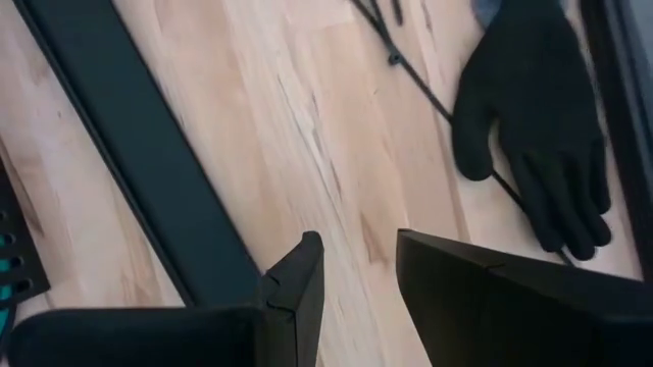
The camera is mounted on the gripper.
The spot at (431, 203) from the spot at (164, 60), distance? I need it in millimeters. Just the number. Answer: 212
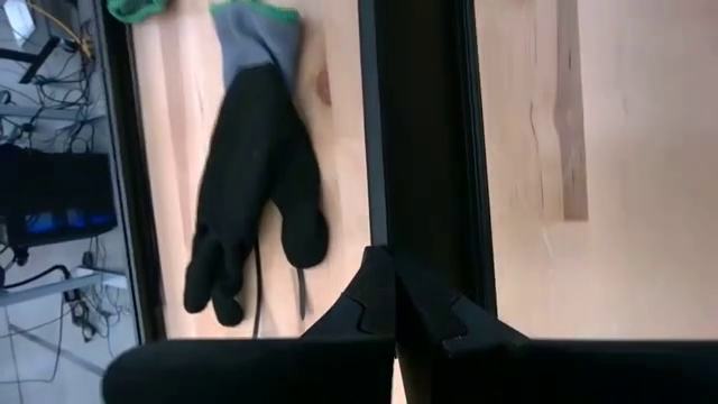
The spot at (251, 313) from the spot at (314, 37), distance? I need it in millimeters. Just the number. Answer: 208
